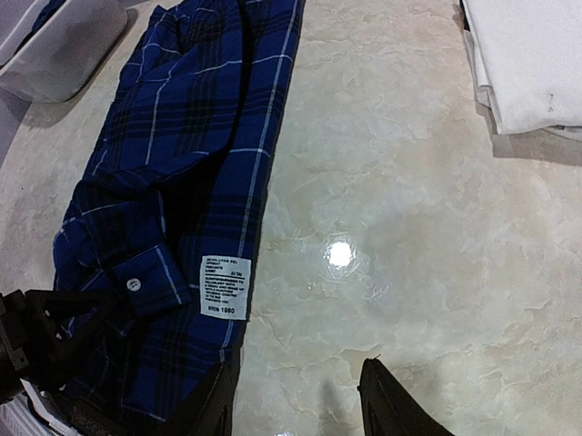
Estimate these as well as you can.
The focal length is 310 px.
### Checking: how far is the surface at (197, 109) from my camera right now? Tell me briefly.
The range from the camera to the surface at (197, 109) is 29.5 cm.

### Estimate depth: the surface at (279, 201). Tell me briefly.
In camera coordinates, the surface at (279, 201) has a depth of 27.0 cm.

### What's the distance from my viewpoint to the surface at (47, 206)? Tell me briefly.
The depth of the surface at (47, 206) is 36.3 cm.

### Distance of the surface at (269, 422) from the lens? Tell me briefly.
The surface at (269, 422) appears at a camera distance of 21.2 cm.

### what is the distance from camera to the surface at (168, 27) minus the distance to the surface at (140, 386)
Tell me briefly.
Relative to the surface at (140, 386), the surface at (168, 27) is further back by 13.3 cm.

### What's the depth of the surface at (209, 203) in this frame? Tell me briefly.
The surface at (209, 203) sits 26.2 cm from the camera.

